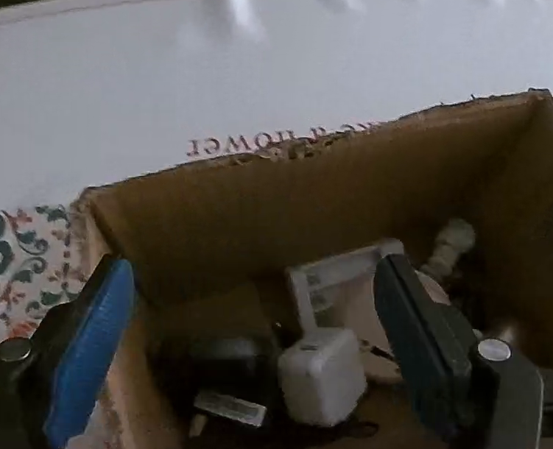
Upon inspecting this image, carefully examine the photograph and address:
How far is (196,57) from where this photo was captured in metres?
0.409

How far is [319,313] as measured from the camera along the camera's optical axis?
0.872 feet

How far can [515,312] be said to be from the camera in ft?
0.887

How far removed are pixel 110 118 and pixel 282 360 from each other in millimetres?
261

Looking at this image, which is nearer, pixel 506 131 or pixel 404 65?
pixel 506 131

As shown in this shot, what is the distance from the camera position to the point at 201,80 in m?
0.395

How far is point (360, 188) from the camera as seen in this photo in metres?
0.214

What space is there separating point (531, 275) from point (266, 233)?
6.73 inches

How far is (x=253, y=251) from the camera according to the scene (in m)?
0.241

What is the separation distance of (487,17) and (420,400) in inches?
20.86

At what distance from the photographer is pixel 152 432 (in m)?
0.163

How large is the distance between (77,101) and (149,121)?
0.077 m

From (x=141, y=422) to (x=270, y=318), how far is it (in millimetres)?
141

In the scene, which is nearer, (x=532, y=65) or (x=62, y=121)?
(x=62, y=121)

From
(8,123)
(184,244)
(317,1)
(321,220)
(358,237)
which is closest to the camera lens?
(184,244)

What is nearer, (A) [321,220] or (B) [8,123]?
(A) [321,220]

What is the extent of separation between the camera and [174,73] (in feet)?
1.304

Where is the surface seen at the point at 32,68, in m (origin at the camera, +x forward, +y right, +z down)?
(0.394, -0.250, -0.152)

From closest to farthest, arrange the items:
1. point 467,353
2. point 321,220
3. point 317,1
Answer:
point 467,353 < point 321,220 < point 317,1

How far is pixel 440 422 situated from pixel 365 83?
37.2cm

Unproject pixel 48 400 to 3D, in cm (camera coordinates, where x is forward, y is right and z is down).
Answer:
(7.0, -3.9, 3.3)

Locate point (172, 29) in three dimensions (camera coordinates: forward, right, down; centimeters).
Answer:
(42.7, -10.7, -19.9)

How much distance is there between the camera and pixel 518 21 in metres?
0.472
